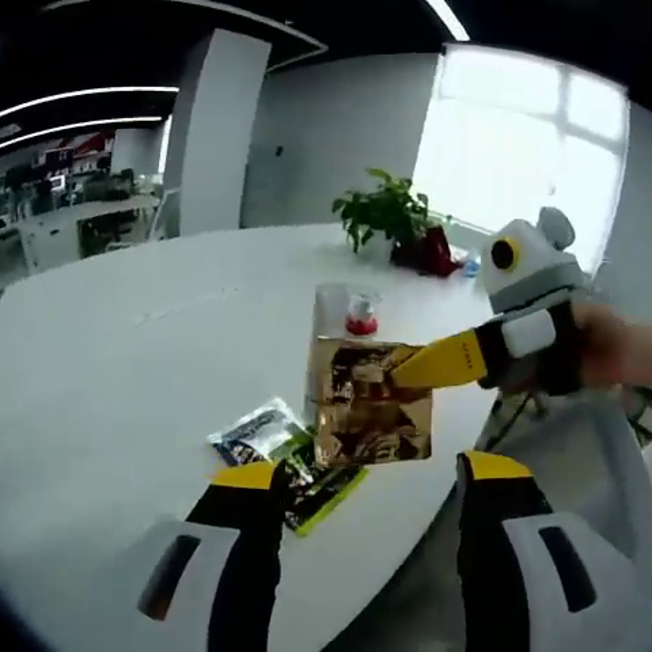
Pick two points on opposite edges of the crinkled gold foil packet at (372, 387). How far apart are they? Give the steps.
True size ~ 5.9 cm
Edges: (371, 342), (375, 462)
Size in pixels = sqrt((375 - 371)**2 + (462 - 342)**2) = 120 px
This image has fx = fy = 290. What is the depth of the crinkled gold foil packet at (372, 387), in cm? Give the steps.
Depth = focal length * true size / size in pixels = 290 * 5.9 / 120 = 14.3 cm
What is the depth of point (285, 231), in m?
1.290
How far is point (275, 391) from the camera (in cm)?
39.3
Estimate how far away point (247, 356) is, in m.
0.448
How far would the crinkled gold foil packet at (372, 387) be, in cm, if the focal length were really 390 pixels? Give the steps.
Depth = focal length * true size / size in pixels = 390 * 5.9 / 120 = 19.2 cm
